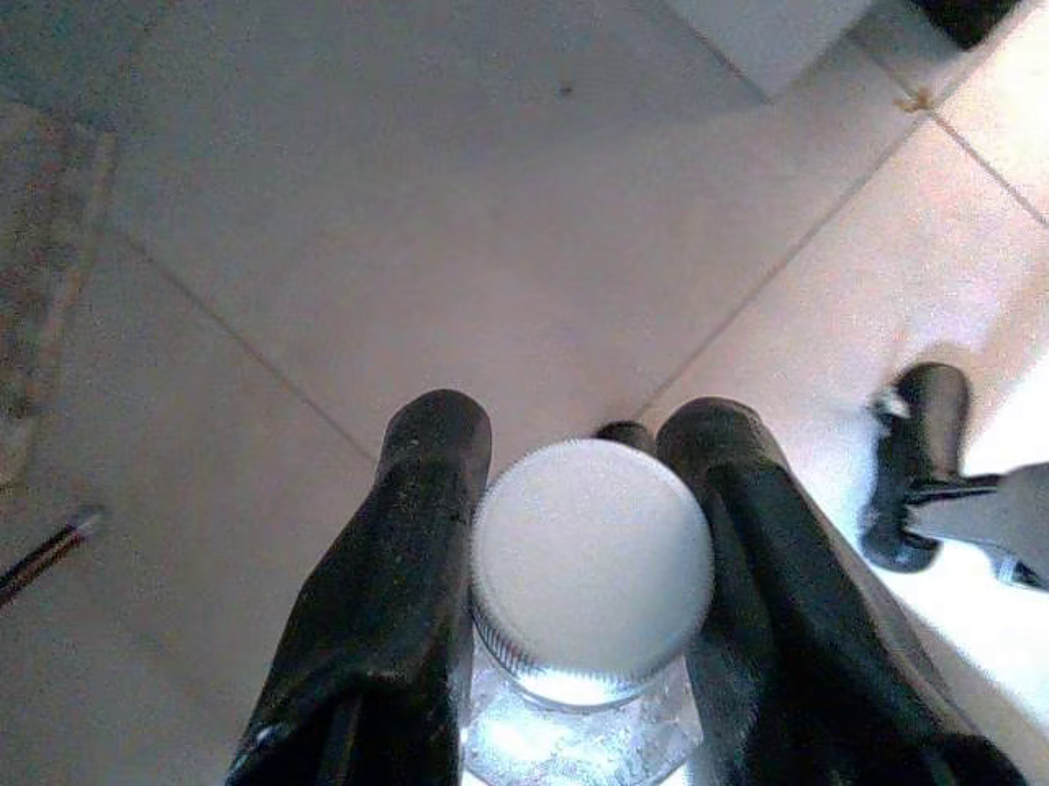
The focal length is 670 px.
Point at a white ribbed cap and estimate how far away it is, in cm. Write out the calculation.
Pixel: (592, 557)
Edges: (496, 657), (676, 478)
Apparent size = √((676 − 496)² + (657 − 478)²) = 254 px
Real size ≈ 2.8 cm
Distance = focal length × real size ÷ apparent size = 670 × 2.8 ÷ 254 = 7.4 cm
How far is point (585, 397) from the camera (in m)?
0.626
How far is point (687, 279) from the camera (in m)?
0.605
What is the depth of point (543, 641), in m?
0.070
